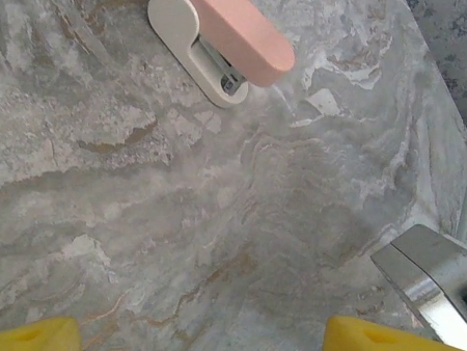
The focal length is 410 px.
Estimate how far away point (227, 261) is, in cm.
19.5
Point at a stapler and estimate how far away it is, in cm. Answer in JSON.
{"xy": [222, 39], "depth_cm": 17.9}
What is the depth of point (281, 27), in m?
0.260
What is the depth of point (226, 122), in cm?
21.2
